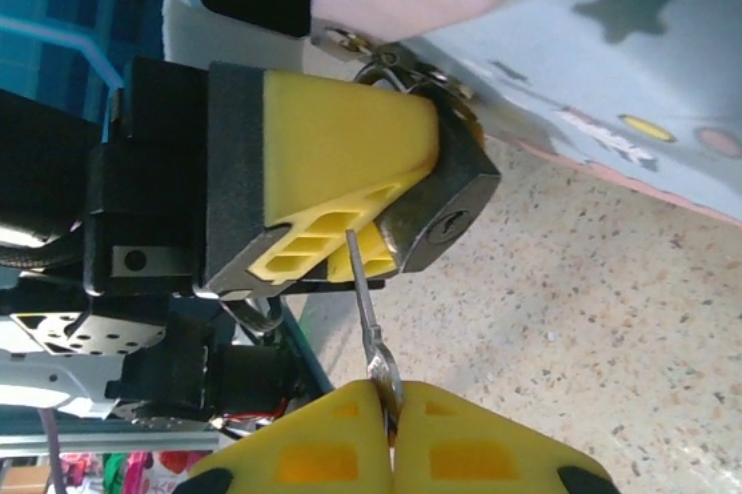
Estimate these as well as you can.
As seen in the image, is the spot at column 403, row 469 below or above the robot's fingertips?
below

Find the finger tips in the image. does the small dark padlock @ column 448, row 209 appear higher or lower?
higher

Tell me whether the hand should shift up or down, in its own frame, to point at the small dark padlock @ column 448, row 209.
up

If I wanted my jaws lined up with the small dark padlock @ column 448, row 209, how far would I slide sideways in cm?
right by 1.1 cm

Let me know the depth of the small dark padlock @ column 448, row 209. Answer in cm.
10.6 cm

